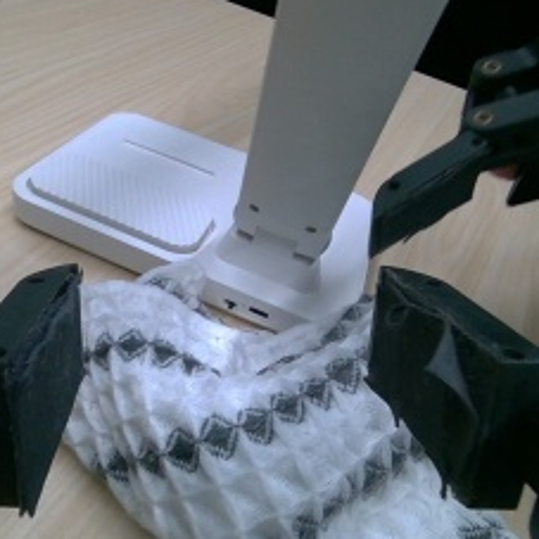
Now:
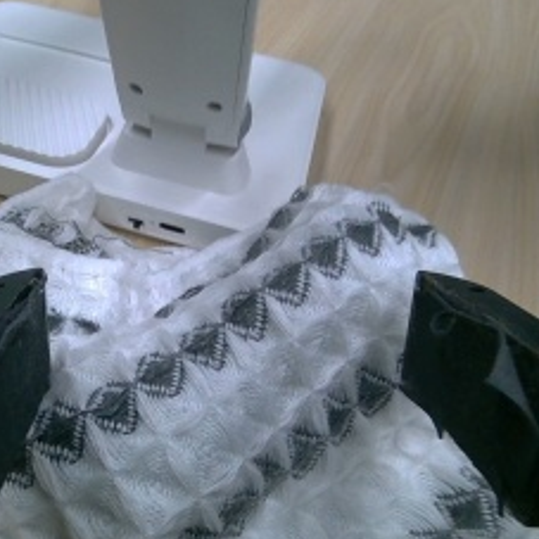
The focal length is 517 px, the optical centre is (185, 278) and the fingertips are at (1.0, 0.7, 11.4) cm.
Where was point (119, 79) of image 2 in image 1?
[243, 199]
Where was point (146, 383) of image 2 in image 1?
[246, 425]
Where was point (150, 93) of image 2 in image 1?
[265, 213]
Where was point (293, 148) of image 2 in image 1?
[353, 263]
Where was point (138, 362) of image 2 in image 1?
[241, 411]
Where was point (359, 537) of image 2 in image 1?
out of view
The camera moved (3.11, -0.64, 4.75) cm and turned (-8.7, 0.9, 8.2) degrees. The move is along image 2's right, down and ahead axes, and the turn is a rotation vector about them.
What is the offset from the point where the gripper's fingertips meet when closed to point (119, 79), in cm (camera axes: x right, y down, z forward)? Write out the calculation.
Same point in image 1: (243, 199)
Lens distortion: small
With the camera's turn undone = (243, 199) rotated by (8.7, -0.9, -8.2) degrees = (219, 109)
Parallax in x = 219 − 119 = 100 px
Pixels from centre = 219 − 185 = 34 px
Depth = (focal length × move right − pixels from centre × move ahead) ÷ parallax = (517 × 3.11 − 34 × 4.75) ÷ 100 = (1607.87 − 161.5) ÷ 100 = 1446.37 ÷ 100 = 14.5 cm
Right of the camera = (x − centre x) × depth ÷ focal length = (119 − 185) × 14.5 ÷ 517 = -1.9 cm
Down from the camera = (y − centre y) × depth ÷ focal length = (79 − 278) × 14.5 ÷ 517 = -5.6 cm
From the fingertips = (right, down, depth) − fingertips = (-1.9, -5.6, 14.5) − (1.0, 0.7, 11.4) = (-2.9, -6.3, 3.1) cm
Between the fingers? no
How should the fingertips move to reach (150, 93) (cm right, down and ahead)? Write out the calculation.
Same point in image 1: (265, 213)
Lens distortion: small
With the camera's turn undone = (265, 213) rotated by (8.7, -0.9, -8.2) degrees = (243, 121)
Parallax in x = 243 − 150 = 93 px
Pixels from centre = 243 − 185 = 58 px
Depth = (focal length × move right − pixels from centre × move ahead) ÷ parallax = (517 × 3.11 − 58 × 4.75) ÷ 93 = (1607.87 − 275.5) ÷ 93 = 1332.37 ÷ 93 = 14.3 cm
Right of the camera = (x − centre x) × depth ÷ focal length = (150 − 185) × 14.3 ÷ 517 = -1.0 cm
Down from the camera = (y − centre y) × depth ÷ focal length = (93 − 278) × 14.3 ÷ 517 = -5.1 cm
From the fingertips = (right, down, depth) − fingertips = (-1.0, -5.1, 14.3) − (1.0, 0.7, 11.4) = (-2.0, -5.8, 2.9) cm
Between the fingers? no
